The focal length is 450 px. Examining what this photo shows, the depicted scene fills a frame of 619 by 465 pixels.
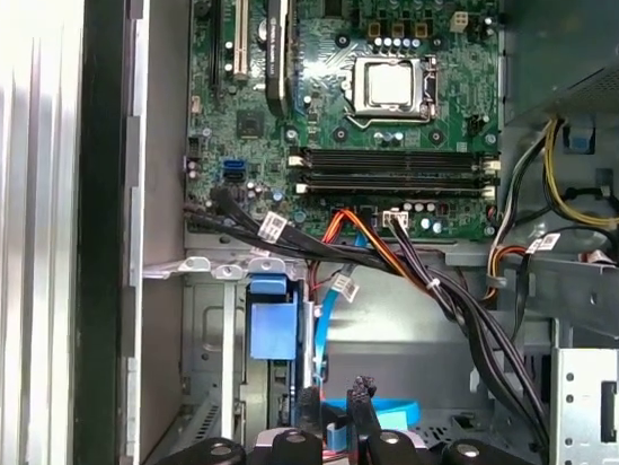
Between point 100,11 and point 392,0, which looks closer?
point 100,11

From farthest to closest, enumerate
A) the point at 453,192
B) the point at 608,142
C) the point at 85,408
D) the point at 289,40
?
1. the point at 608,142
2. the point at 453,192
3. the point at 289,40
4. the point at 85,408

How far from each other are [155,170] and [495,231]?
0.843 feet

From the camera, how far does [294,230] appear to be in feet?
0.920

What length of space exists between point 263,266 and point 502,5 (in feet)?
0.997

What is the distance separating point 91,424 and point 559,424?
211 mm

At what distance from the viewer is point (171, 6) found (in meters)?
0.302

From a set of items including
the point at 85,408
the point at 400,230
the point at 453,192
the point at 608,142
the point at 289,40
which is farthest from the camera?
the point at 608,142

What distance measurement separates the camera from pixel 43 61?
0.370m

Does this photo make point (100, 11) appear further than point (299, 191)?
No

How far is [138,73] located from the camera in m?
0.199

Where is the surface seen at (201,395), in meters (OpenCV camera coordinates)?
(-0.088, 0.132, 0.360)

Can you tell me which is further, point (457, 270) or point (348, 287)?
point (457, 270)

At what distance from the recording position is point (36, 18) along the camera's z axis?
0.370m

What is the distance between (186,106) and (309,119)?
0.097m

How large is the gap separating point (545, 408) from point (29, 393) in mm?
385

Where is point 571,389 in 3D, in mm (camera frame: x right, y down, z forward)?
(121, 73, 204)

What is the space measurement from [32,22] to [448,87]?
0.349 metres

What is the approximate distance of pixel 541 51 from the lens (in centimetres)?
30.5

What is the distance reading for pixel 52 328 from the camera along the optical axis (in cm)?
36.7

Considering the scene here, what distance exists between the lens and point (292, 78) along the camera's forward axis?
0.316 meters

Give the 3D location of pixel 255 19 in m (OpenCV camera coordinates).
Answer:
(-0.043, -0.168, 0.350)

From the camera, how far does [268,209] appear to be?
0.350 metres
